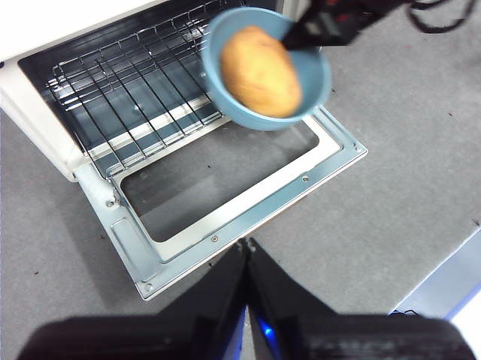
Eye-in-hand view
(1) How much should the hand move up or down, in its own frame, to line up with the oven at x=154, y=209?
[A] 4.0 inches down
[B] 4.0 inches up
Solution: A
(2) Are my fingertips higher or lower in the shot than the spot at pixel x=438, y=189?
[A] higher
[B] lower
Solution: B
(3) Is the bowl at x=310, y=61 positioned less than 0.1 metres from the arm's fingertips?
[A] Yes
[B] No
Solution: B
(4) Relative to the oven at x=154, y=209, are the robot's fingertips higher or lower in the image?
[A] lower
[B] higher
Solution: A
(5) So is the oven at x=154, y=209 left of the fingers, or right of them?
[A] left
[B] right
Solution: A
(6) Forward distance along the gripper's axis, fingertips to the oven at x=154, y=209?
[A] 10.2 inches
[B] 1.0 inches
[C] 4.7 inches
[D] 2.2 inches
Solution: A
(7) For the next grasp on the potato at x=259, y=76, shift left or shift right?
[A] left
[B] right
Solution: B
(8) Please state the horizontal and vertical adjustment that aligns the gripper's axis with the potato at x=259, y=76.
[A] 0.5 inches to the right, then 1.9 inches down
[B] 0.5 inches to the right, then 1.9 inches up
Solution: B
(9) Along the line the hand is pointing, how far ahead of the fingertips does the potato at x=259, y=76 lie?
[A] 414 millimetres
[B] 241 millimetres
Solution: B
